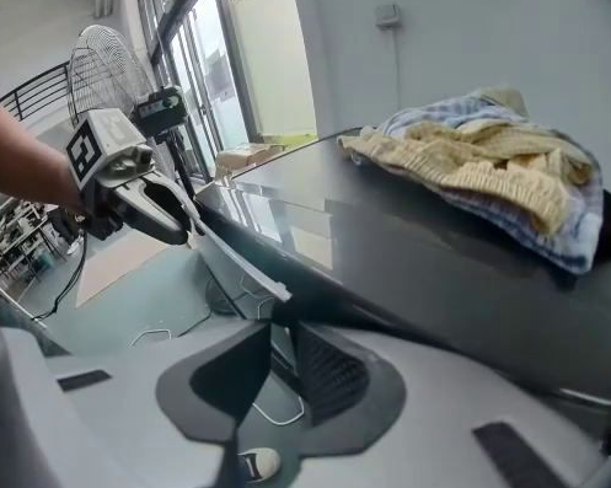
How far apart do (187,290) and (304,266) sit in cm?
138.3

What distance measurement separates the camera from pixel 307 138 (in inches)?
48.59

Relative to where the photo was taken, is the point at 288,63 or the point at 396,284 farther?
the point at 288,63

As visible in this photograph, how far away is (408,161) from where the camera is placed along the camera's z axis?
0.121m

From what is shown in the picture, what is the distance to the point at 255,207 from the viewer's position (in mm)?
150

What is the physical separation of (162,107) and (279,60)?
987 mm

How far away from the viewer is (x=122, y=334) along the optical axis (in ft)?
2.849

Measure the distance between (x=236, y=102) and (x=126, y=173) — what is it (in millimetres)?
1823

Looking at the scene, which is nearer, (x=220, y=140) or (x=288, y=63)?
(x=288, y=63)

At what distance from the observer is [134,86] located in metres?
1.783

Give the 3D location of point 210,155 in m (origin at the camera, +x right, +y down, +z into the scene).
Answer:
(-1.306, -1.232, 2.205)

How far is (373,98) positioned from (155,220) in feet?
2.649

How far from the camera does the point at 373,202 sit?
0.464 ft

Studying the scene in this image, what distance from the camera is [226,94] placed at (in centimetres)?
139.0

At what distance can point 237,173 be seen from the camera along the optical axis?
0.795ft

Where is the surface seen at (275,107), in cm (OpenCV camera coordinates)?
(-21.0, -107.1, 122.3)

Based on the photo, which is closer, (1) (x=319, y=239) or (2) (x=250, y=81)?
(1) (x=319, y=239)

